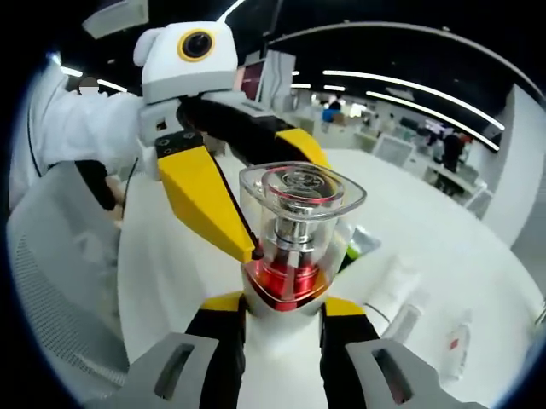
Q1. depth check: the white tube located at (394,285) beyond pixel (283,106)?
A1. Nope.

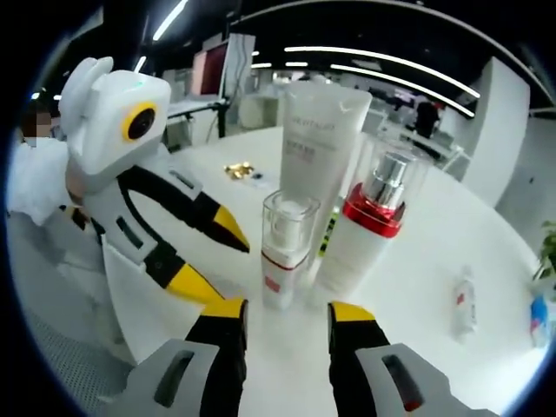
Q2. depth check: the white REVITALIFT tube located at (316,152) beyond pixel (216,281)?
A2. Nope.

